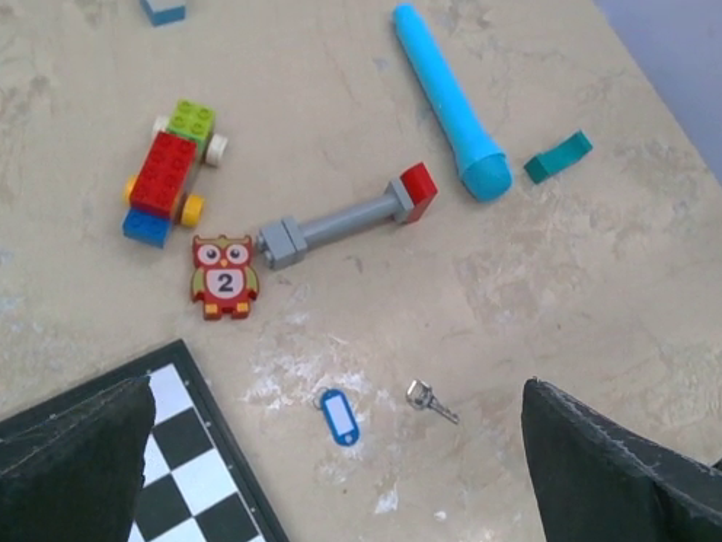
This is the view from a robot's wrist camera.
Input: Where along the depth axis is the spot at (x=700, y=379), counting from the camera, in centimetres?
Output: ~64.0 cm
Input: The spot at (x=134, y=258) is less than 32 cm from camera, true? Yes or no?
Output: no
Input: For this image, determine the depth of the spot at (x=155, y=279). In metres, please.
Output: ~0.519 m
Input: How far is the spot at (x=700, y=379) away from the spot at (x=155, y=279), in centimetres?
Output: ~54.9 cm
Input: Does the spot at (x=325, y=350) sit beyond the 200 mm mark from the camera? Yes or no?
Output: yes
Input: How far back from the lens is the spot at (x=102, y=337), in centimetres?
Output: ~49.0 cm
